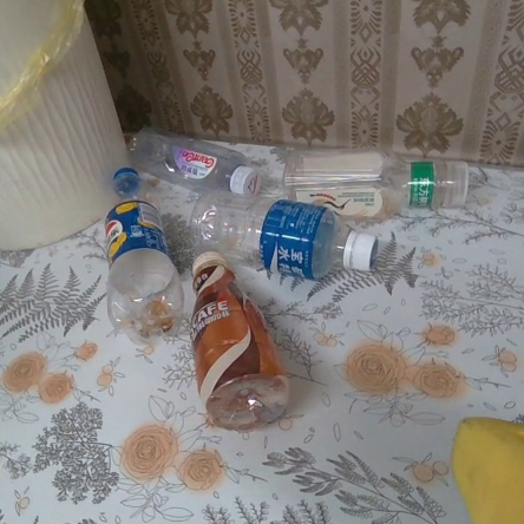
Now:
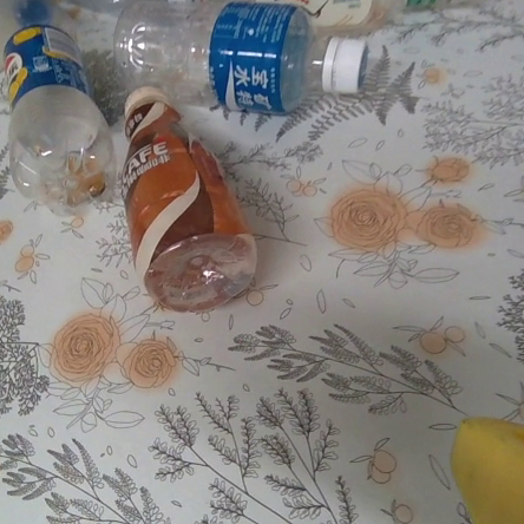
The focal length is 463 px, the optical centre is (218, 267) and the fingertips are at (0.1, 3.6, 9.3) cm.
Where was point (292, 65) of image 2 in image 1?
[321, 245]
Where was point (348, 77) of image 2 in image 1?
[362, 260]
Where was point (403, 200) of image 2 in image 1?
[403, 355]
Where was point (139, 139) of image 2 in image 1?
[206, 295]
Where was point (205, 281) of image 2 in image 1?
[248, 407]
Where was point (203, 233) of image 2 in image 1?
[252, 373]
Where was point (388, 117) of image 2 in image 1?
[394, 289]
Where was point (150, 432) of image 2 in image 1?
out of view
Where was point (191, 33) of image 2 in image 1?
[248, 219]
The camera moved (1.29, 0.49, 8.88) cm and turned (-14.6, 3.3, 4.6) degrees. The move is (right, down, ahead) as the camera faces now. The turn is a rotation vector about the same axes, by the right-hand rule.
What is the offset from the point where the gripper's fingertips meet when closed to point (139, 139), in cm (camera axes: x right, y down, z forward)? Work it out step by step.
In image 1: (206, 295)
Lens distortion: small
With the camera's turn undone = (206, 295) rotated by (14.6, -3.3, -4.6) degrees = (176, 178)
Disparity in y = 178 - 139 = 39 px
Pixels from centre = 178 - 267 = -89 px
Depth = (focal length × move down - pixels from centre × move ahead) / disparity = (463 × 0.49 - (-89) × 8.88) / 39 = (226.87 - (-790.32)) / 39 = 1017.19 / 39 = 26.1 cm
Right of the camera = (x - centre x) × depth / focal length = (139 - 218) × 26.1 / 463 = -4.5 cm
Down from the camera = (y - centre y) × depth / focal length = (139 - 267) × 26.1 / 463 = -7.2 cm
Offset = (right, down, depth) - fingertips = (-4.5, -7.2, 26.1) - (0.1, 3.6, 9.3) = (-4.6, -10.8, 16.8) cm
Between the fingers? no
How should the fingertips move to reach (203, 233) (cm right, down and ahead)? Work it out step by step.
In image 1: (252, 373)
Lens distortion: small
With the camera's turn undone = (252, 373) rotated by (14.6, -3.3, -4.6) degrees = (228, 251)
Disparity in x = 228 - 203 = 25 px
Pixels from centre = 228 - 218 = 10 px
Depth = (focal length × move right - pixels from centre × move ahead) / disparity = (463 × 1.29 - 10 × 8.88) / 25 = (597.27 - 88.8) / 25 = 508.47 / 25 = 20.3 cm
Right of the camera = (x - centre x) × depth / focal length = (203 - 218) × 20.3 / 463 = -0.7 cm
Down from the camera = (y - centre y) × depth / focal length = (233 - 267) × 20.3 / 463 = -1.5 cm
Offset = (right, down, depth) - fingertips = (-0.7, -1.5, 20.3) - (0.1, 3.6, 9.3) = (-0.8, -5.1, 11.0) cm
Between the fingers? no
